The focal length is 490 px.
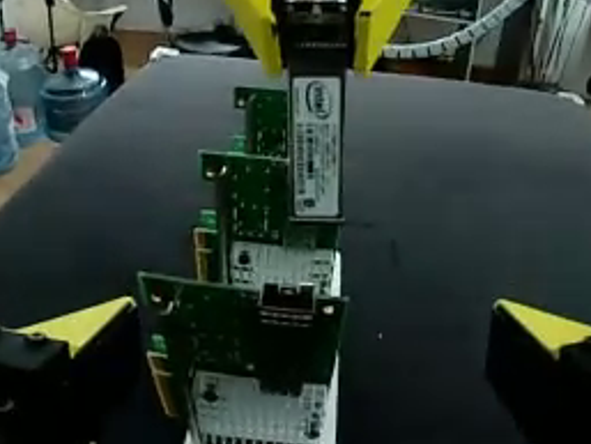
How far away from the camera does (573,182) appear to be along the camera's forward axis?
0.485 meters

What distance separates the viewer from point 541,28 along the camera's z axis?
2.270 metres

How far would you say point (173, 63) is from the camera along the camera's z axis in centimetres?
69.1

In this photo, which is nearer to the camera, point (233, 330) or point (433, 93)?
point (233, 330)

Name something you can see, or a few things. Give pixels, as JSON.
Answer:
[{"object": "silver optical module", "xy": [320, 146]}]

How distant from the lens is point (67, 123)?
1.538m

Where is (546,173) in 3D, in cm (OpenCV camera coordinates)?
(28.4, -4.6, 49.6)

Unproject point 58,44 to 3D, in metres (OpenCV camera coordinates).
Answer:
(-1.050, -0.729, 1.832)

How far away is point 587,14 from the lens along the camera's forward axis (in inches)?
74.04

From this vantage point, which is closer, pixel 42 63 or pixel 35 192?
pixel 35 192

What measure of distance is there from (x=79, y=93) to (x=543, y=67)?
2305 millimetres

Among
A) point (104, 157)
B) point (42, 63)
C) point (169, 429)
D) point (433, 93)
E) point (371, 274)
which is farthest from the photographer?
point (42, 63)

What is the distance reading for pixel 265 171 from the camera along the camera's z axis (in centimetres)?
20.9

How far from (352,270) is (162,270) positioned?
14.4cm

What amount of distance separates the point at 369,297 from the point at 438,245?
90mm

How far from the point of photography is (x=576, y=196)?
462 mm

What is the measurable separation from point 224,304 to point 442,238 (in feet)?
0.975

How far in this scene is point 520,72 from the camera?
8.330 ft
